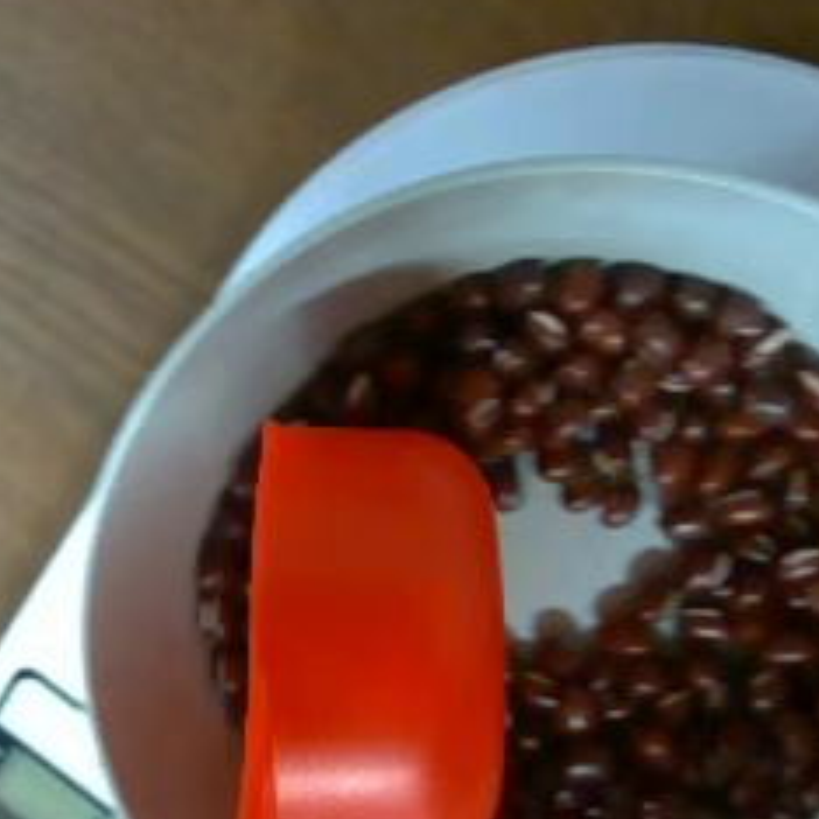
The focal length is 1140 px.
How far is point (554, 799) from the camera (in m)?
0.176
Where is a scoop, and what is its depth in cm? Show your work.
Location: (376, 589)
Edges: (251, 671), (503, 688)
Size in the image = √((503 − 251)² + (688 − 671)²) = 253 px
Physical size ≈ 2.7 cm
Distance = focal length × physical size / size in the image = 1140 × 2.7 / 253 = 12.2 cm
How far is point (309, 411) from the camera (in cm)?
16.1
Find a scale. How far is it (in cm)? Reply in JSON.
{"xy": [743, 113], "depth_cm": 15.3}
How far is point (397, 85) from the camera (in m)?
0.200
